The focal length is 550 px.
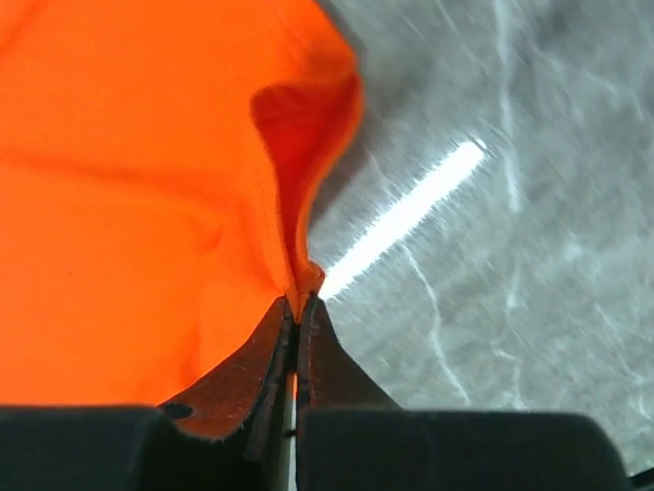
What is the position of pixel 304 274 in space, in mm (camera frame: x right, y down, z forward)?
(-6, 8, 151)

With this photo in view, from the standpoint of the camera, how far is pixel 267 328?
116 millimetres

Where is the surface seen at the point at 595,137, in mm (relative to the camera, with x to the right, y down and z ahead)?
(86, -34, 174)

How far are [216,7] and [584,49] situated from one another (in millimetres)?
116

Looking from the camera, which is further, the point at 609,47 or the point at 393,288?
the point at 393,288

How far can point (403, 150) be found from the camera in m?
0.19

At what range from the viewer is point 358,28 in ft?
0.57

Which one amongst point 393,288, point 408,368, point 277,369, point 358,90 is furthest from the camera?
point 408,368

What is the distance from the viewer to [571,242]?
0.642 ft

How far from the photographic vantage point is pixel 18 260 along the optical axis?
277 mm

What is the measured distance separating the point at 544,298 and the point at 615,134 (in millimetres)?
69

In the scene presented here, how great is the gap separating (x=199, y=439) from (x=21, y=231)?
0.26m

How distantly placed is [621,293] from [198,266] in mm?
174

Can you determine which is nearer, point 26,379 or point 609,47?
point 609,47

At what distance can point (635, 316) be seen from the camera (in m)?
0.21

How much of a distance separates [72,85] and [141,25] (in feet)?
0.14

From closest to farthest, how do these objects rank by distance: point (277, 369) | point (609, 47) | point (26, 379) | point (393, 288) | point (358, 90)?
point (277, 369)
point (609, 47)
point (358, 90)
point (393, 288)
point (26, 379)

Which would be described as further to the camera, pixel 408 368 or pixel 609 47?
pixel 408 368

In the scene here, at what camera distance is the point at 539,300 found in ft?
0.70

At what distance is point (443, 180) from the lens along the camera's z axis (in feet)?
0.64

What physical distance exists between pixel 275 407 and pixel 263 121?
12.5cm

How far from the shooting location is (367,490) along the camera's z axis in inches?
1.21

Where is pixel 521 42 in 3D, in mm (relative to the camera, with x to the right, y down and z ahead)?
(59, -61, 164)
